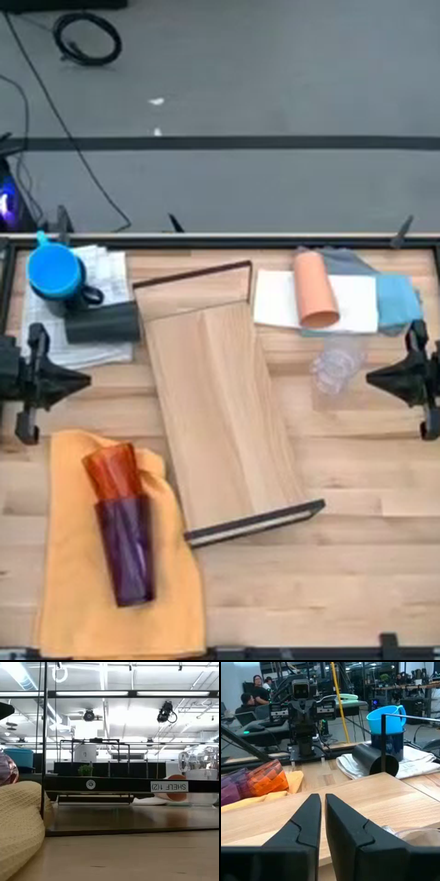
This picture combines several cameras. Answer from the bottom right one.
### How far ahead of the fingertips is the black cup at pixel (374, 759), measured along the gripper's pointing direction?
approximately 38.7 cm

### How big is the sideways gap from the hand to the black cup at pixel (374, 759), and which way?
right by 15.9 cm

